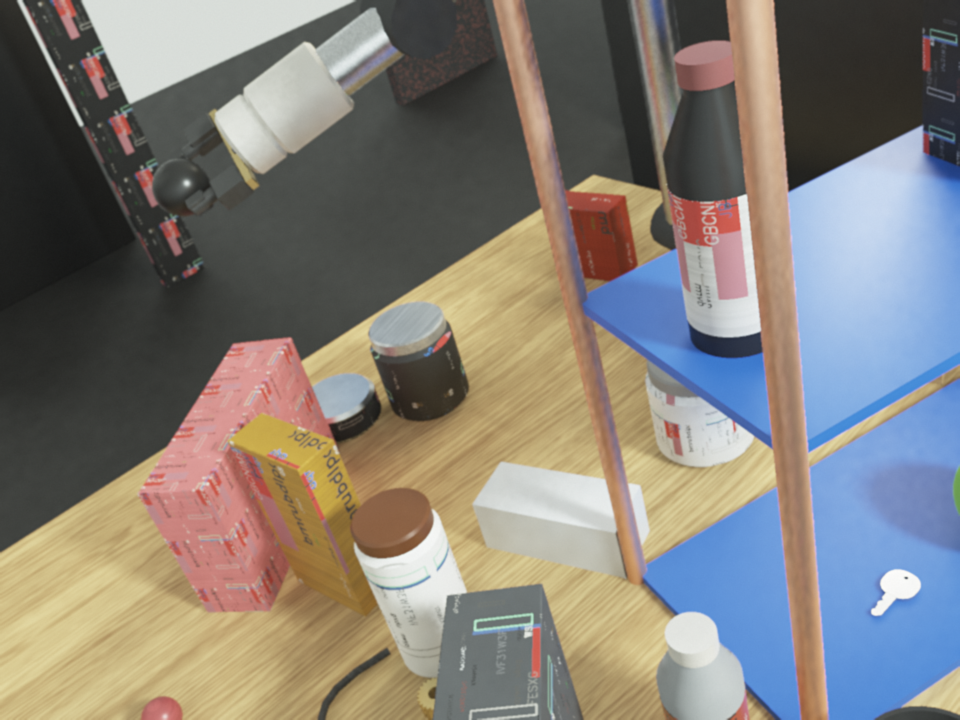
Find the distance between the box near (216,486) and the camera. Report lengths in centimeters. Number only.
80.1
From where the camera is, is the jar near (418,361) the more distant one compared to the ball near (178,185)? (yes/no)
yes
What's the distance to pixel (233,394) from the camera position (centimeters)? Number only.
89.0
